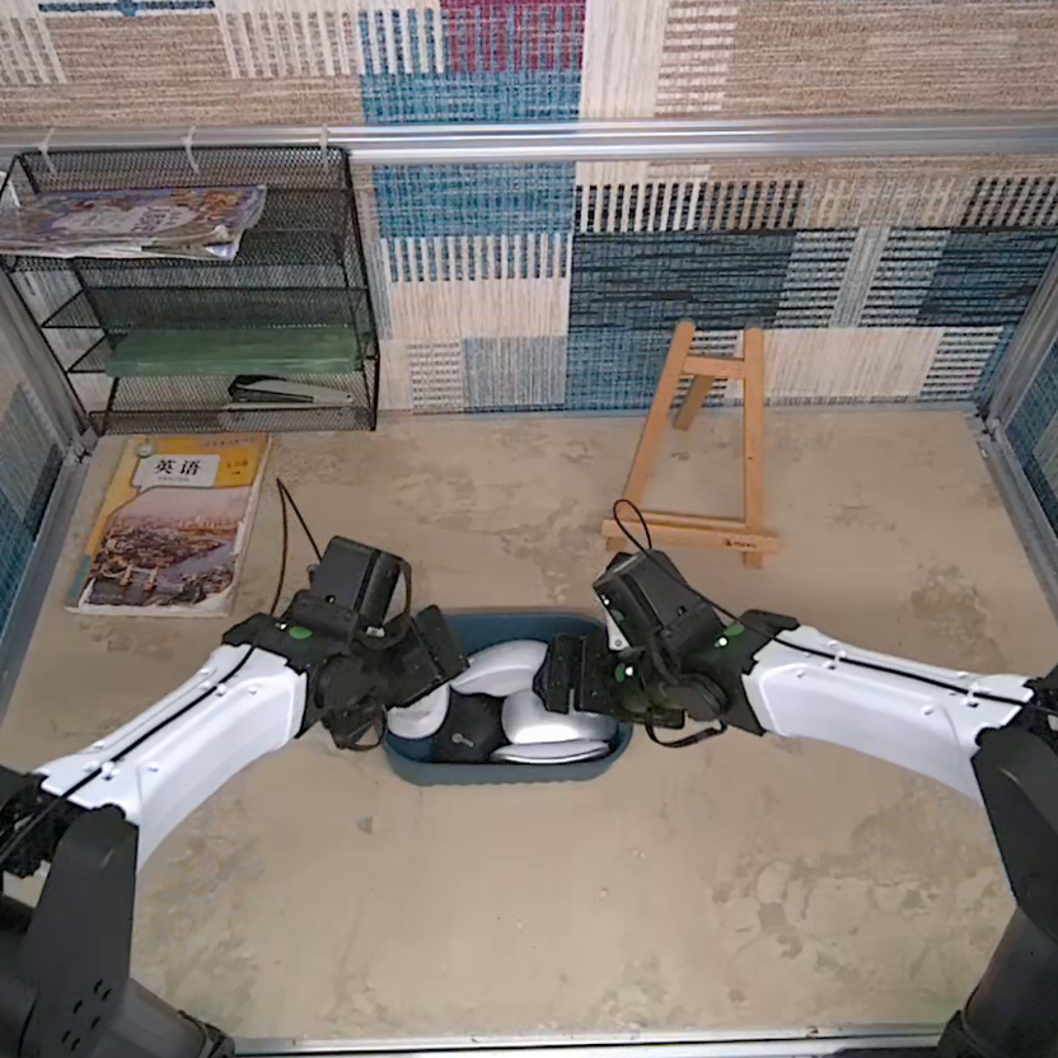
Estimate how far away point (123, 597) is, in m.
1.05
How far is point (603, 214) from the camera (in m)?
1.05
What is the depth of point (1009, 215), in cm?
105.6
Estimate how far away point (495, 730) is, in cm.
92.4
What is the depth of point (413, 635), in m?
0.81
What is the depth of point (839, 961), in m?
0.82
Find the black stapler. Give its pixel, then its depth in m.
(249, 387), 1.117 m
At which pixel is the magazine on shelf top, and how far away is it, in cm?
(97, 223), 88.4 cm
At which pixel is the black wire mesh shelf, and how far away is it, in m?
(248, 338), 1.132 m
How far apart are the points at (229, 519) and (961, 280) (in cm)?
89.2
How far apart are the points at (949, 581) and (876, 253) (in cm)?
37.8
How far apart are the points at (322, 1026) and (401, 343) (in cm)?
73.5
